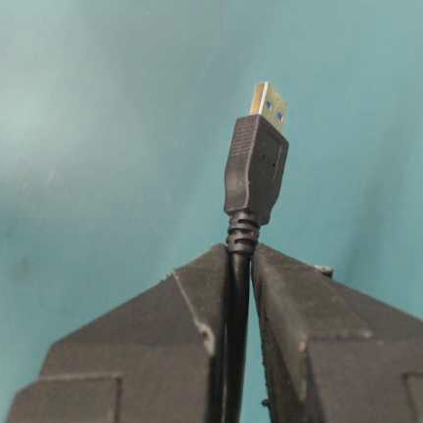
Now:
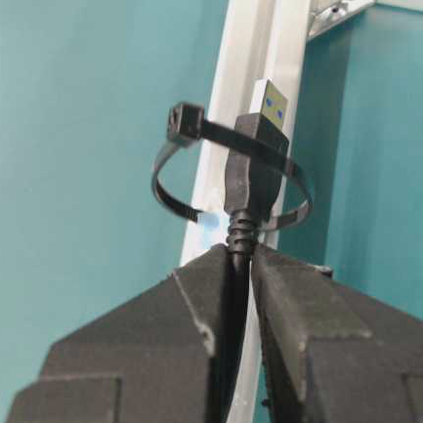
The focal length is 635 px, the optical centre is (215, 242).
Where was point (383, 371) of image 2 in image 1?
on the gripper
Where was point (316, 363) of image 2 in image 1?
on the gripper
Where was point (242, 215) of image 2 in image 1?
moved
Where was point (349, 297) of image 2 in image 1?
on the gripper
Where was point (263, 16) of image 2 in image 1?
out of view
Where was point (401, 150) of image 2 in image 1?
out of view
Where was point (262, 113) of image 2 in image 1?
moved
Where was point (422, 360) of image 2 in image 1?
on the gripper
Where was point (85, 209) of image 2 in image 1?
hidden
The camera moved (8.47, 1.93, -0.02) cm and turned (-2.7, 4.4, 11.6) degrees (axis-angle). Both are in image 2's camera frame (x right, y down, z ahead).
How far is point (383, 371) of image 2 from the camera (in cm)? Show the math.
In image 1: it moves with the camera, so can't triangulate
Depth by eye ≈ 7.4 cm
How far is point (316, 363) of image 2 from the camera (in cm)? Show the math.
In image 1: it moves with the camera, so can't triangulate
Depth by eye ≈ 7.6 cm
